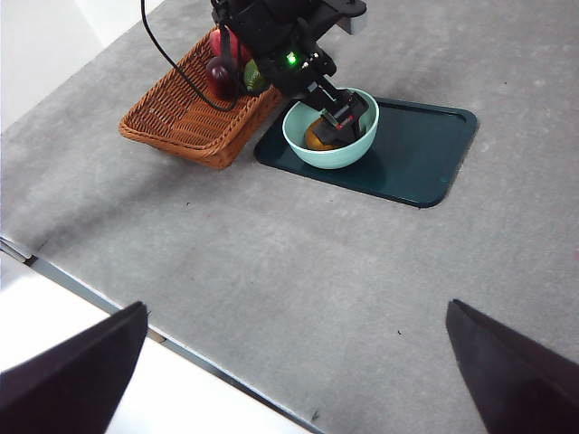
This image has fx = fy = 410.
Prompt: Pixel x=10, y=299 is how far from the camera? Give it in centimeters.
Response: about 52.0 centimeters

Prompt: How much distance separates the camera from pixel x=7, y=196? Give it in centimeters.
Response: about 65.1 centimeters

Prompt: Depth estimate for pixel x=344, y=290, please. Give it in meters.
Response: about 0.426 meters

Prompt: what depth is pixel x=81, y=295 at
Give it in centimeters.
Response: about 50.4 centimeters

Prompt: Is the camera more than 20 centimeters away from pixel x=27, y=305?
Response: yes

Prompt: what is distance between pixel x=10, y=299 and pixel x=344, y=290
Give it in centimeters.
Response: about 42.5 centimeters

